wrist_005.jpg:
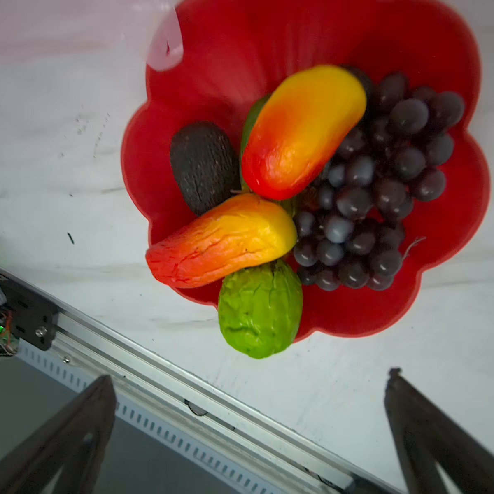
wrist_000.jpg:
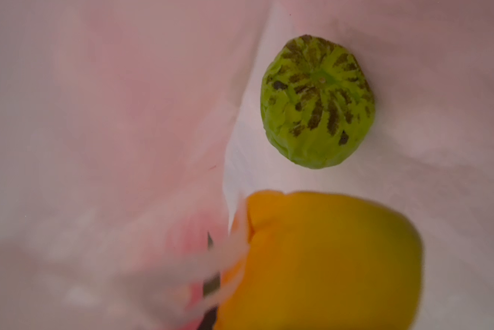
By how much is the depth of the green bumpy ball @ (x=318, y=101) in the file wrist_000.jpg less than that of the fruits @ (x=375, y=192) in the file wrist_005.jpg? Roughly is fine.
3 cm
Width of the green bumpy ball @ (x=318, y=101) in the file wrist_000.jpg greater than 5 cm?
Yes
